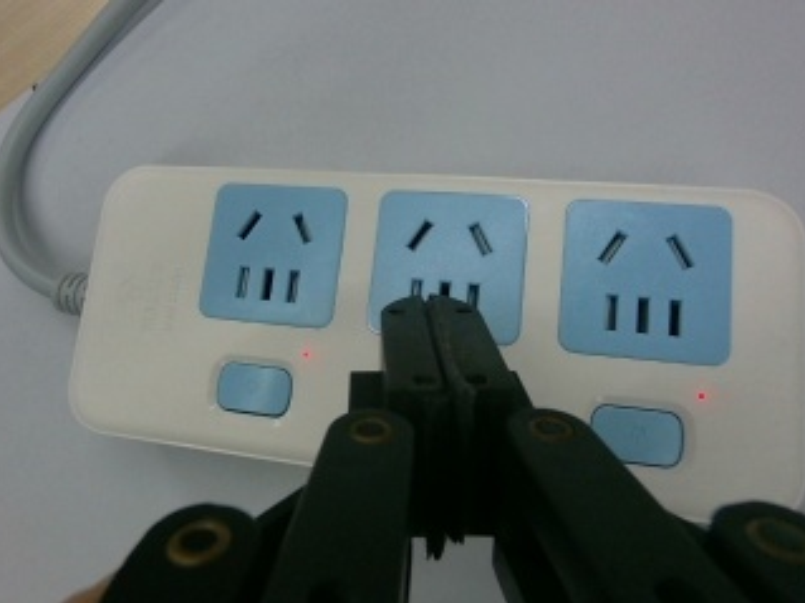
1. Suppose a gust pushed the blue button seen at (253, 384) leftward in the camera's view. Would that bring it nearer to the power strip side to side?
no
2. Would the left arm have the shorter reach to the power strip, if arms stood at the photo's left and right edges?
no
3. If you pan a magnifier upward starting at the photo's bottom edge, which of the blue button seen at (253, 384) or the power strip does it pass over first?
the blue button
